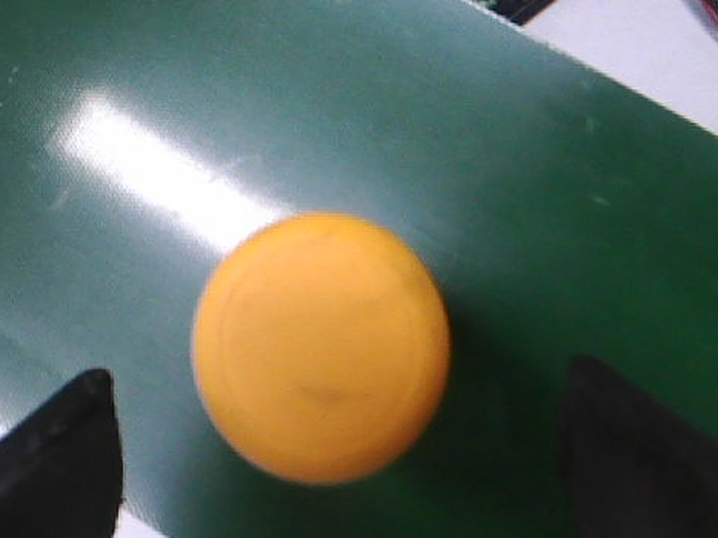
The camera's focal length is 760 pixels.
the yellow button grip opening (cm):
4
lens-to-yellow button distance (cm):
12
